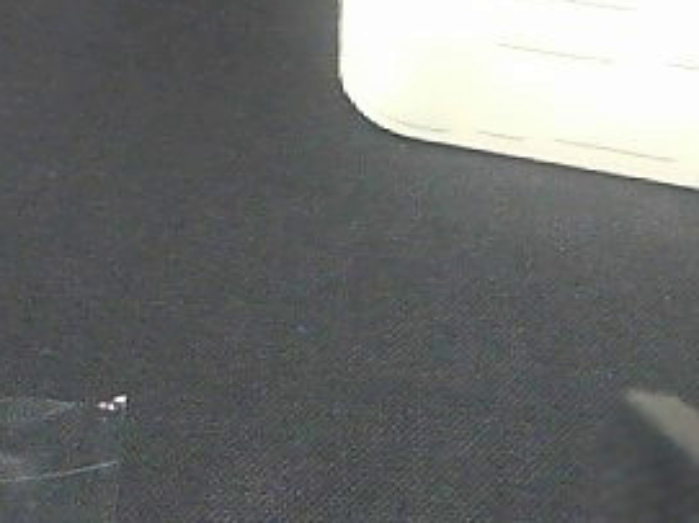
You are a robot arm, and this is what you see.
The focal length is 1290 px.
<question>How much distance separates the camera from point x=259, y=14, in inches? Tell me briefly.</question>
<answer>In camera coordinates, point x=259, y=14 has a depth of 19.2 in.</answer>
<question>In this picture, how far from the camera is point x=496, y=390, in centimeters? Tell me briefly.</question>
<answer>The camera sees point x=496, y=390 at a depth of 40.6 cm.</answer>
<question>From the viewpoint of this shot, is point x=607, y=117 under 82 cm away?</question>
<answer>Yes.</answer>
